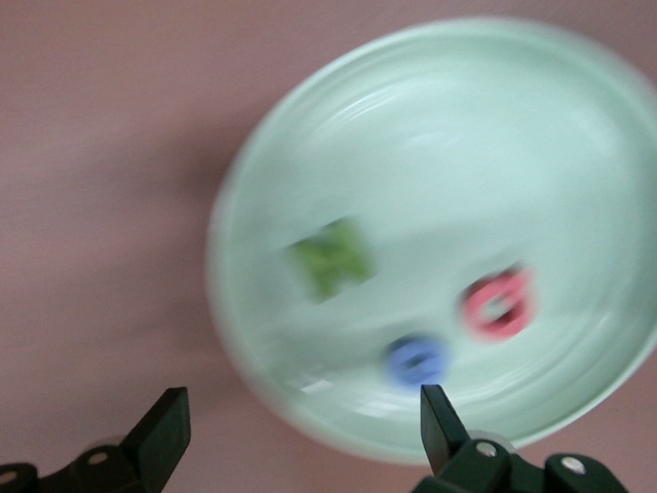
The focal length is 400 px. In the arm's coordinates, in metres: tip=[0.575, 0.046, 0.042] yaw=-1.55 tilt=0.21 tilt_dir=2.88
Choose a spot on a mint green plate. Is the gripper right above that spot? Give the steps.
Mint green plate: at (470, 148)
Going straight down, the gripper lands at: (313, 339)
Offset right in the image ≈ 0.070 m
Offset up in the image ≈ 0.095 m
Image right, in the arm's axes = (cos(yaw), sin(yaw)) = (cos(-1.55), sin(-1.55)) = (0.021, -1.000)
Image up, in the arm's axes = (-sin(yaw), cos(yaw)) = (1.000, 0.021)
Move = offset right × image right + offset up × image up = 0.070 × (0.021, -1.000) + 0.095 × (1.000, 0.021) = (0.096, -0.068) m
New position = tip + move = (0.575, 0.046) + (0.096, -0.068) = (0.671, -0.022) m
Distance to move = √(0.096² + (-0.068)²) = 0.118 m
Lined up (within 0.02 m)? 0.118 ≥ 0.02, so no
